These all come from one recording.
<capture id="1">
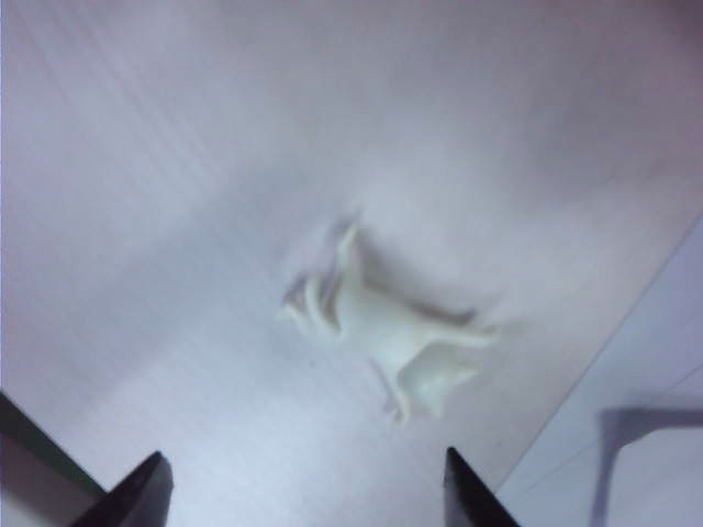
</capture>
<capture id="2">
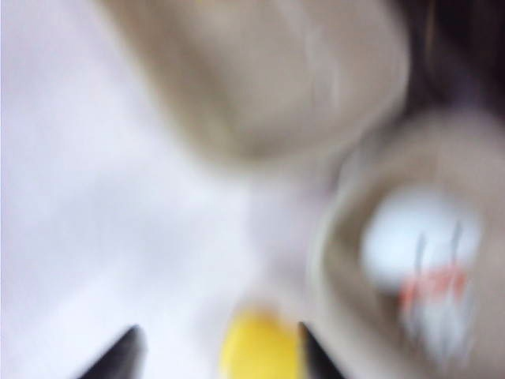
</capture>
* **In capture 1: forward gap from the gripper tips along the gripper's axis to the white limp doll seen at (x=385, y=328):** 6 centimeters
